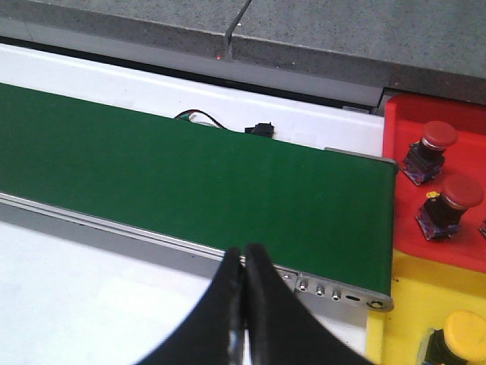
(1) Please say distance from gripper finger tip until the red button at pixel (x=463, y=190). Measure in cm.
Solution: 33
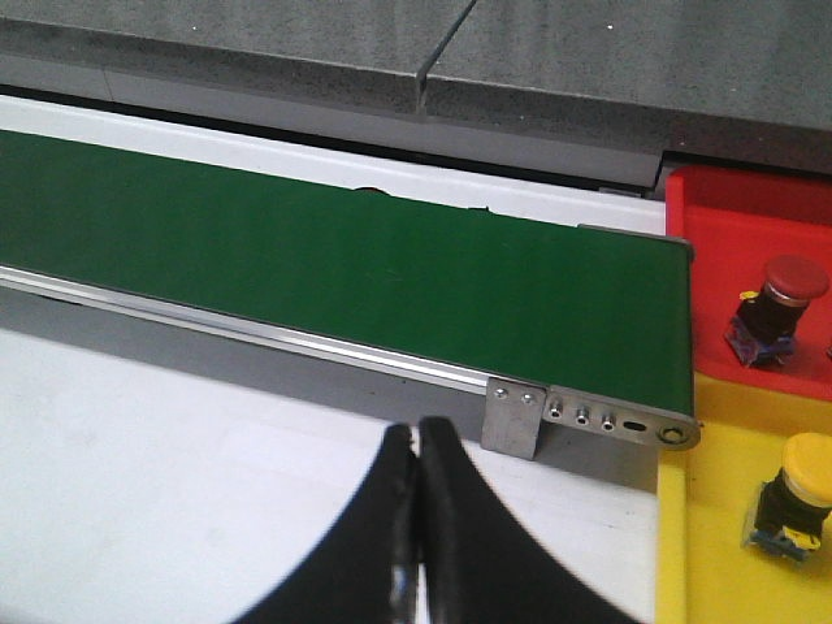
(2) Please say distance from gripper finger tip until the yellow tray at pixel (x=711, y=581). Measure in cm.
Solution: 30
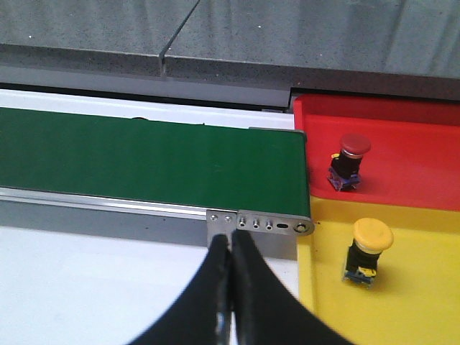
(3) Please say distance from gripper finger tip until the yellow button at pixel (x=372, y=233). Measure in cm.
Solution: 27
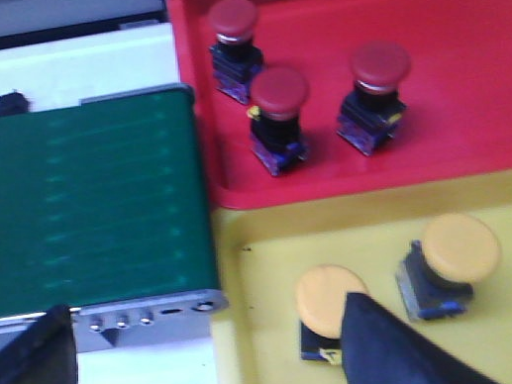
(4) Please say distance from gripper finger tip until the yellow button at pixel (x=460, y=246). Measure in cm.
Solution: 19
